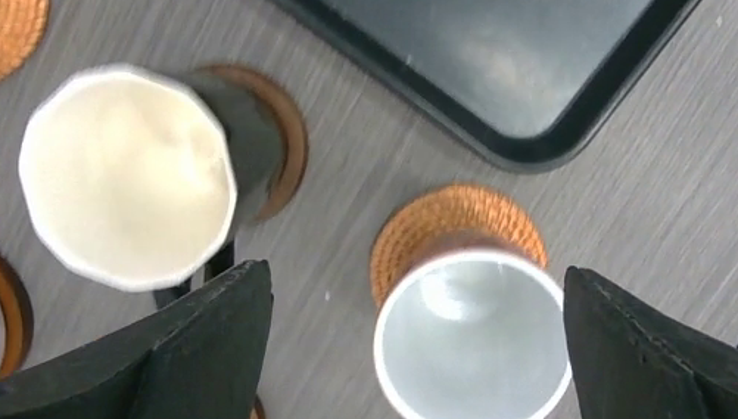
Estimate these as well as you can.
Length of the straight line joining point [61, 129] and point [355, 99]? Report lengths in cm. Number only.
14.9
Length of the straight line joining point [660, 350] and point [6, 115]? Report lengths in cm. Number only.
38.3
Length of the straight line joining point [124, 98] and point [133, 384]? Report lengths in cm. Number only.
18.2
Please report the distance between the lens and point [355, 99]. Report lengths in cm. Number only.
34.8
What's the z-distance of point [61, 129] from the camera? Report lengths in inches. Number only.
9.9
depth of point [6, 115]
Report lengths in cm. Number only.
37.3
